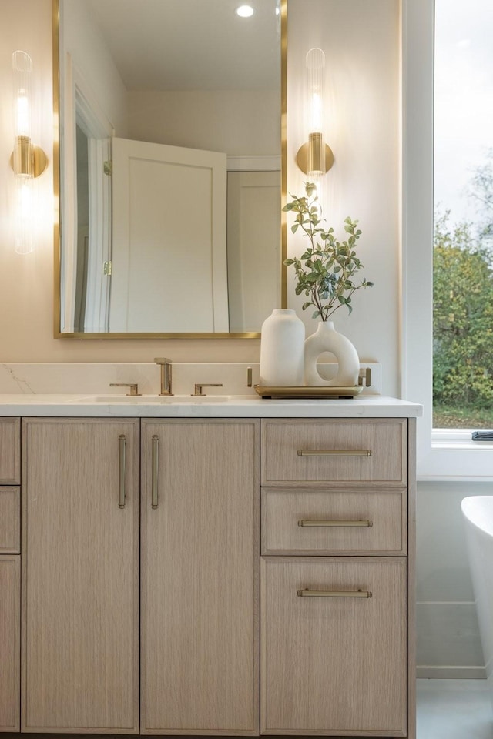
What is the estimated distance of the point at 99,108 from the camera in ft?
6.51

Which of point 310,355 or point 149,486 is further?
point 310,355

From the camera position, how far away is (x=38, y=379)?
1.97 meters

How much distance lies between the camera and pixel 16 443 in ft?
4.82

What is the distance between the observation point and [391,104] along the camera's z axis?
6.51 feet

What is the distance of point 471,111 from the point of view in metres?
2.05

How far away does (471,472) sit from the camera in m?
1.97

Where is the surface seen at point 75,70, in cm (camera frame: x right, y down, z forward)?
(-60, -104, 198)

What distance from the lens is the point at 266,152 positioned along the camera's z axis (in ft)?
6.47

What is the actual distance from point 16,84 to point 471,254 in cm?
169

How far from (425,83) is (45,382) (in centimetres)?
167

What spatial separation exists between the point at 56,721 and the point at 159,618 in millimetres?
384

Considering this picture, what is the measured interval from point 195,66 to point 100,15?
385 millimetres

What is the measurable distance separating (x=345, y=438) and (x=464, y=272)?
96cm

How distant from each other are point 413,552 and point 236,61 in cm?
168

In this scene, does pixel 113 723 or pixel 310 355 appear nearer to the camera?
pixel 113 723

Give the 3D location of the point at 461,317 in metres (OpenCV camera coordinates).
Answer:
(0.78, -0.19, 2.06)

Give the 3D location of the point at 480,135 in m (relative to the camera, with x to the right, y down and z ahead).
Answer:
(0.84, -0.84, 2.05)

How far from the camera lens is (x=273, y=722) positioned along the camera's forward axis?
1456 millimetres

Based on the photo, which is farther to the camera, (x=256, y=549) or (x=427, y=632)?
(x=427, y=632)

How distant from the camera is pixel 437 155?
6.73 ft
